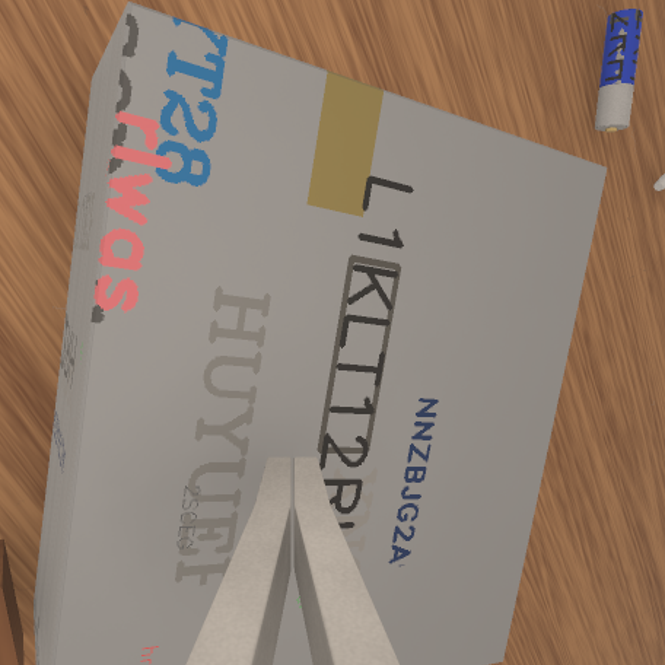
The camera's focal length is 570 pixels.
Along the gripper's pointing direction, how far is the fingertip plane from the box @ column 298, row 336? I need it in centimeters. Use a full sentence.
Looking down the gripper's axis, the fingertips are behind the box @ column 298, row 336 by 2 centimeters.
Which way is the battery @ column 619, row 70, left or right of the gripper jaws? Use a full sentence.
Relative to my fingers, the battery @ column 619, row 70 is on my right.
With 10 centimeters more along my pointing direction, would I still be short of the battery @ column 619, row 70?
yes
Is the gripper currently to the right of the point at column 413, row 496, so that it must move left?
no
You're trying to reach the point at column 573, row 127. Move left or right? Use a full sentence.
The point at column 573, row 127 is positioned to the gripper's right.
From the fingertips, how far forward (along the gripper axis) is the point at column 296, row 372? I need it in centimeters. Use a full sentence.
Ignoring sideways offset, the point at column 296, row 372 is ahead of the fingertips along the approach axis by 2 centimeters.
